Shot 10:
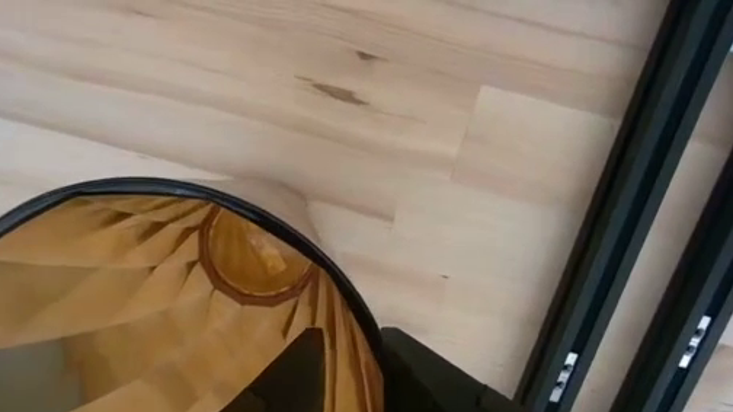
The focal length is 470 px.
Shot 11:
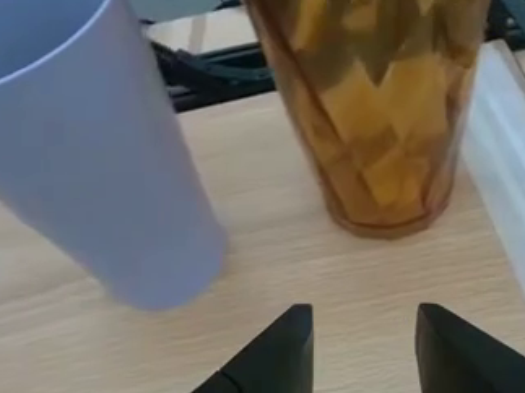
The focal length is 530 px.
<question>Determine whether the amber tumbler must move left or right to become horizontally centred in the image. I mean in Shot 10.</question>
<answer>right</answer>
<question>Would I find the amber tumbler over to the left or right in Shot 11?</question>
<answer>right</answer>
